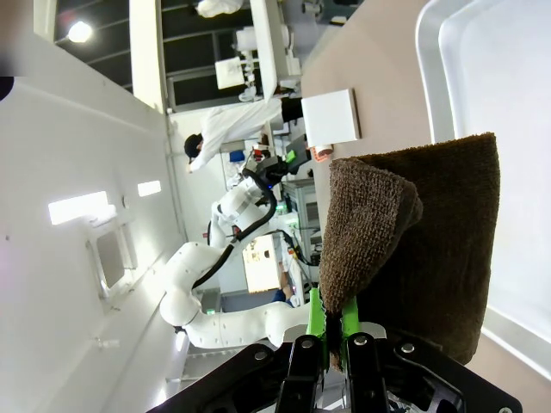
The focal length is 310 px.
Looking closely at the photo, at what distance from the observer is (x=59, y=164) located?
2.158 m

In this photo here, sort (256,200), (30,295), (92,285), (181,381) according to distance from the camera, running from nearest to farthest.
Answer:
1. (256,200)
2. (30,295)
3. (92,285)
4. (181,381)

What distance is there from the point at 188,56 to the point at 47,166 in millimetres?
4396

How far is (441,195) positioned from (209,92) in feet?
20.626

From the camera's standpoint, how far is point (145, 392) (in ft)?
9.521

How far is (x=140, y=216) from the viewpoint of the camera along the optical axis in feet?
12.889

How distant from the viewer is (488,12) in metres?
0.197

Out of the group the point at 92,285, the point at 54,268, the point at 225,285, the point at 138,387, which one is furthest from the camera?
the point at 225,285

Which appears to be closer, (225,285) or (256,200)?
(256,200)

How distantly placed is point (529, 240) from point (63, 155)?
9.470 ft

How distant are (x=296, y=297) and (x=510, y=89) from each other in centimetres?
258.0

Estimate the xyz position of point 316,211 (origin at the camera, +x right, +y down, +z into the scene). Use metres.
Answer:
(0.364, -0.039, 2.515)

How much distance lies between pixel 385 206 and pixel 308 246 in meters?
2.277

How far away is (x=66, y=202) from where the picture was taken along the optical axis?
2.224m

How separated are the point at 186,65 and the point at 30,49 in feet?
13.745

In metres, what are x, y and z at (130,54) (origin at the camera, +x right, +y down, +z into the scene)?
(-2.562, -2.941, 4.811)

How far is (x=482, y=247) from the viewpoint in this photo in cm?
13.4

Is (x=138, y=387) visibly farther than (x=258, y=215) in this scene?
Yes

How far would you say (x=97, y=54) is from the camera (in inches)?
181.89

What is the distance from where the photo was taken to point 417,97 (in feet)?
1.222

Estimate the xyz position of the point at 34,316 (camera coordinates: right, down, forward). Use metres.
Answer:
(-1.537, 0.652, 1.561)

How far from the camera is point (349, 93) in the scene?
23.14 inches

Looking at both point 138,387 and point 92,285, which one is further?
point 138,387
